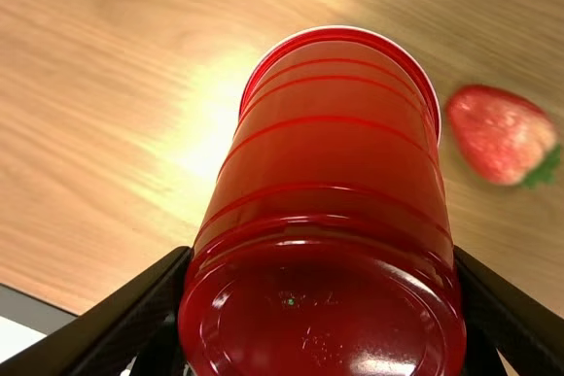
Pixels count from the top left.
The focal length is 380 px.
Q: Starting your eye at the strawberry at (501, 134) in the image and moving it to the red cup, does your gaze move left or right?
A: Left.
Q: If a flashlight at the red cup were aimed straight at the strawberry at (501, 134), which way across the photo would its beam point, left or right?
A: Right.
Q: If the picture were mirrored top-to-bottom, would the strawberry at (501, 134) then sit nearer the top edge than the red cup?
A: No.
